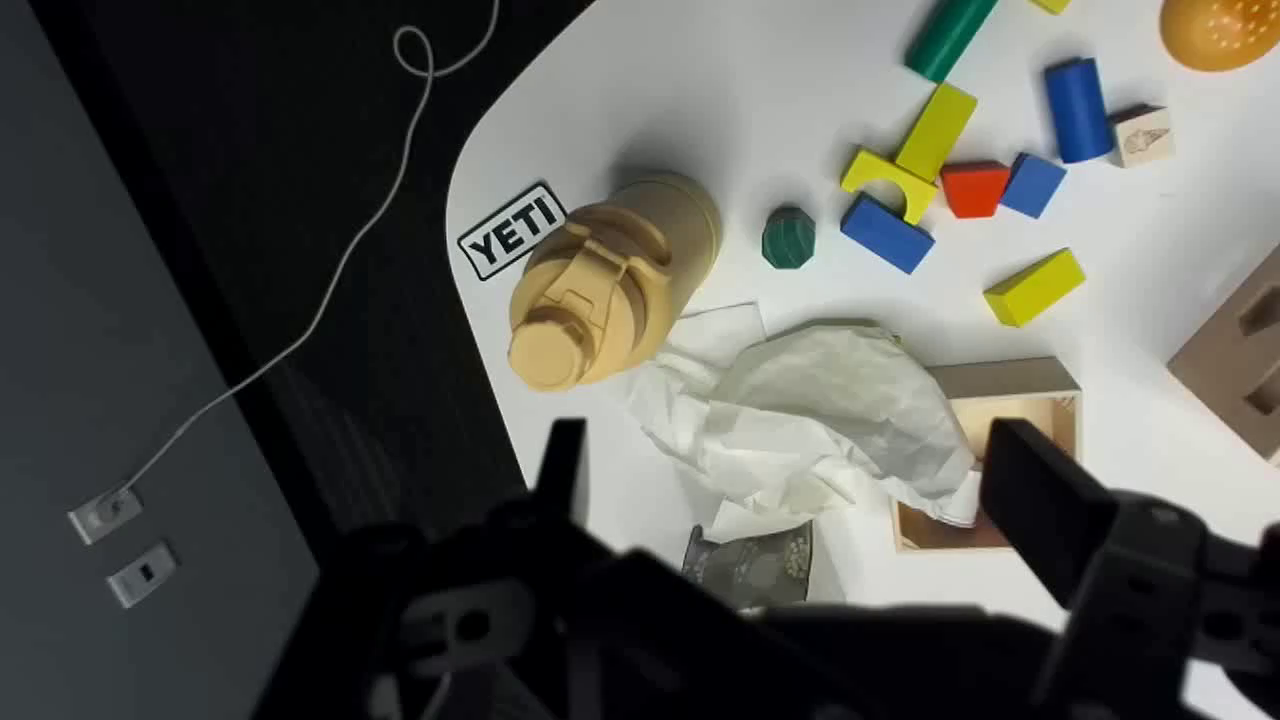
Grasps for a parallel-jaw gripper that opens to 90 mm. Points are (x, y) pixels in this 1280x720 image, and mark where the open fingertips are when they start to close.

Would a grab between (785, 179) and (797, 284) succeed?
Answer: Yes

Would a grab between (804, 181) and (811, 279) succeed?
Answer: Yes

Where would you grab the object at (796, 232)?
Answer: [[785, 286], [794, 178]]

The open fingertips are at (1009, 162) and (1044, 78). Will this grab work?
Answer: No

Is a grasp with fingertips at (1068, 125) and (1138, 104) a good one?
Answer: No

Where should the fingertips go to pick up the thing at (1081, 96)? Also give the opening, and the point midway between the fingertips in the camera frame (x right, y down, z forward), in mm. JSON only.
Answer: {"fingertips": [[1036, 133], [1172, 94]], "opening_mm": 82, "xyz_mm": [310, -168, 499]}

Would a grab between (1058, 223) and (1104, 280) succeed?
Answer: No

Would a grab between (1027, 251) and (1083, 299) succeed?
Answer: Yes

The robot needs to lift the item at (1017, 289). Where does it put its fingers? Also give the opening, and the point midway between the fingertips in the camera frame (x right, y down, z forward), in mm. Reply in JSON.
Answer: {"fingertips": [[1017, 260], [1051, 314]], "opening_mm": 51, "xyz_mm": [292, -56, 553]}

